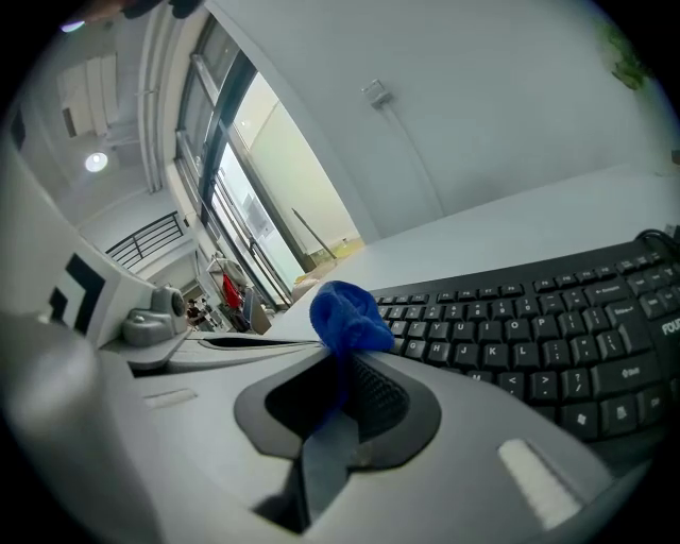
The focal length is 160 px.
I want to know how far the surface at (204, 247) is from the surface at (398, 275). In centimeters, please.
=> 419 cm
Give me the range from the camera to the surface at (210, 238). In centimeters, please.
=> 306 cm
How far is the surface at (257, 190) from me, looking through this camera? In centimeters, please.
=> 142 cm
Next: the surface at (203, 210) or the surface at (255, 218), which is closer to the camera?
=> the surface at (255, 218)
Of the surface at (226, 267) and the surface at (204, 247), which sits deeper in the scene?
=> the surface at (204, 247)
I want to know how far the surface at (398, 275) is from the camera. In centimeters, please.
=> 28 cm
